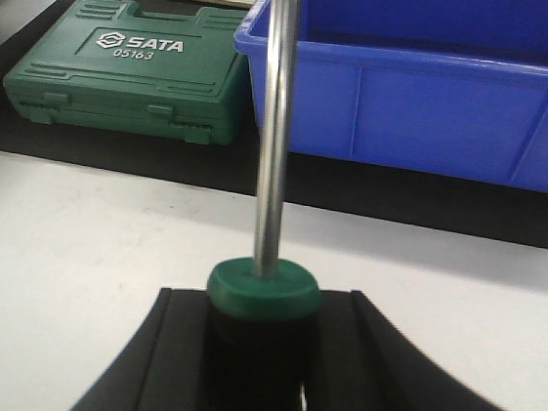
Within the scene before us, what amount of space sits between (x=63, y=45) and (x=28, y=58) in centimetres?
5.3

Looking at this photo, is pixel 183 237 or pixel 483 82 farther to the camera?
pixel 183 237

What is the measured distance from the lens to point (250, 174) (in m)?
0.668

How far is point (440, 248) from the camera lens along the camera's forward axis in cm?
60.3

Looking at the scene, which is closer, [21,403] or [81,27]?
[21,403]

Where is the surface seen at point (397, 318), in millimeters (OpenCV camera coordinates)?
(136, 125, 542)

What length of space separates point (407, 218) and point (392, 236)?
35mm

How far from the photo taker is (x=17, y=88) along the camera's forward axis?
0.685 meters

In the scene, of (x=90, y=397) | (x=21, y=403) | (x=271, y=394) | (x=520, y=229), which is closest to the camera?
(x=90, y=397)

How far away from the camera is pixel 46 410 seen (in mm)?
486

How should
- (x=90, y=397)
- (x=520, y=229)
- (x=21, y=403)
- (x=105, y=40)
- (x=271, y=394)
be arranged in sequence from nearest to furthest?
(x=90, y=397)
(x=271, y=394)
(x=21, y=403)
(x=520, y=229)
(x=105, y=40)

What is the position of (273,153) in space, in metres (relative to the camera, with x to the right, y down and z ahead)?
(0.000, -0.014, 0.126)

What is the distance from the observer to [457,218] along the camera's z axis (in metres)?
0.615

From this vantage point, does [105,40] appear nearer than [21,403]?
No

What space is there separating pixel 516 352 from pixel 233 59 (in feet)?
1.670

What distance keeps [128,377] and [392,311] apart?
0.501m

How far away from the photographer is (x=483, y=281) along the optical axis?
0.570m

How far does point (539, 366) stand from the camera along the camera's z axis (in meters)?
0.504

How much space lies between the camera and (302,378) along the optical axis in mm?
100

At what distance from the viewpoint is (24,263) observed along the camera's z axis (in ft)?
1.990

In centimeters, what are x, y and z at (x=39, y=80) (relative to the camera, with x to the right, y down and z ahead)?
(-33.0, -17.6, 67.7)

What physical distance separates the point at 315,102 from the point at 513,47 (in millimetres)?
412

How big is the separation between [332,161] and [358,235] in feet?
0.357
